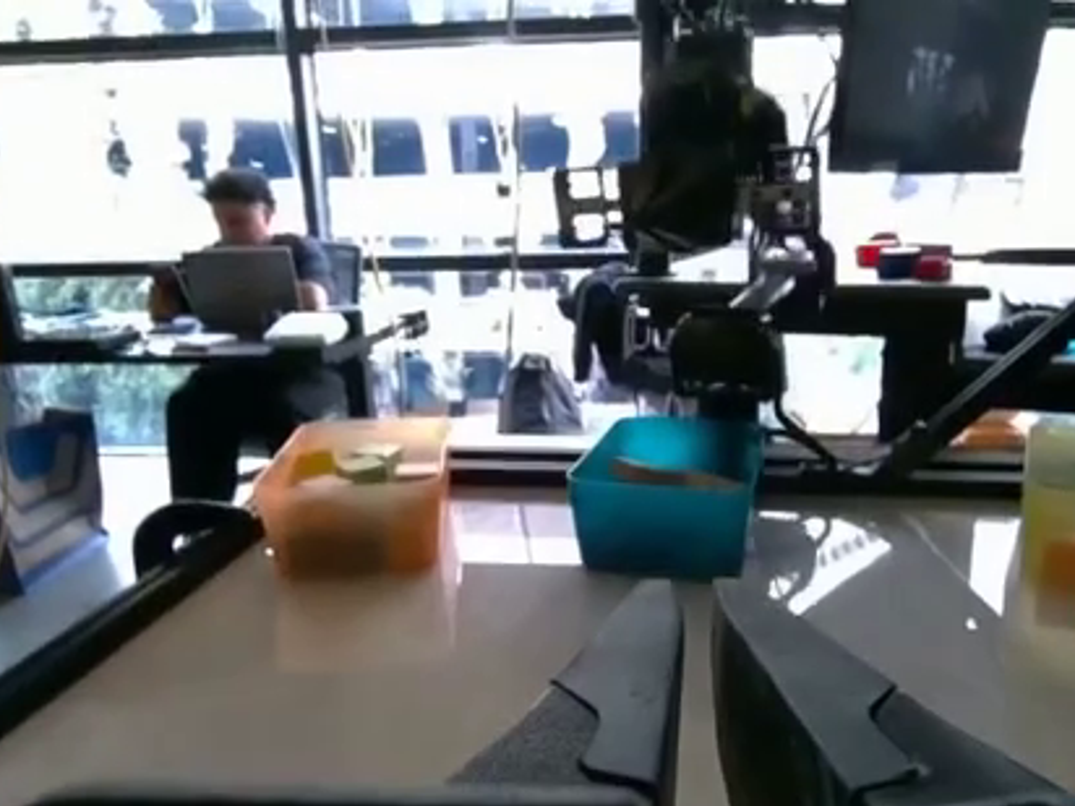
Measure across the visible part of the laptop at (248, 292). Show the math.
Real size ≈ 33.6 cm
Edge pixels: (183, 292), (296, 292)
Size in pixels = 296 - 183 = 113 px
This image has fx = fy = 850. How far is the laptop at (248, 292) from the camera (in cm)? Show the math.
Depth = focal length × real size / size in pixels = 850 × 33.6 / 113 = 252.7 cm
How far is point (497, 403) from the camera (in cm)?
328.6
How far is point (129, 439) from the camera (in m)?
3.167
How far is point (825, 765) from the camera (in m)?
0.062
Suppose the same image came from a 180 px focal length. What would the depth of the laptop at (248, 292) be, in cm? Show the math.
Depth = focal length × real size / size in pixels = 180 × 33.6 / 113 = 53.5 cm
